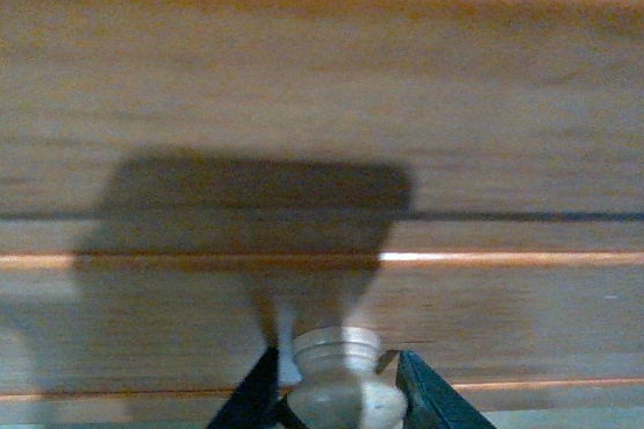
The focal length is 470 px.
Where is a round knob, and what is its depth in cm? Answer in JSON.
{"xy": [341, 400], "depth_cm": 8.2}
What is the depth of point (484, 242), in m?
0.07
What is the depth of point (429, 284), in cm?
7.8
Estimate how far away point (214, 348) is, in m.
0.09
